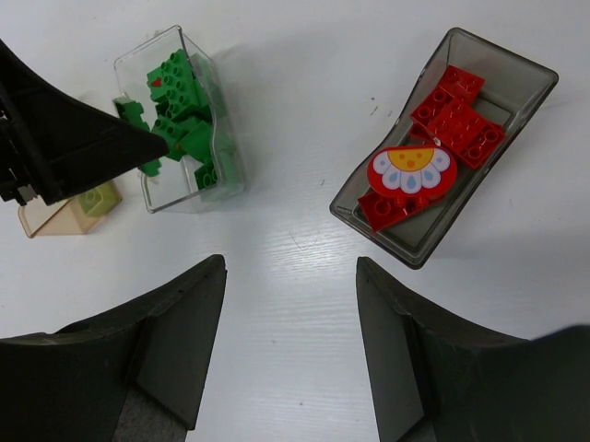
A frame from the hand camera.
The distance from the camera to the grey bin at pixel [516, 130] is 0.24m.
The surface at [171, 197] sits 0.40m from the camera.
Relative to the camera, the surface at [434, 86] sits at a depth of 0.29m.
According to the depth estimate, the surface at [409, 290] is 0.10m from the camera.
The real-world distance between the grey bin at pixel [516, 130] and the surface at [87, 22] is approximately 0.50m.
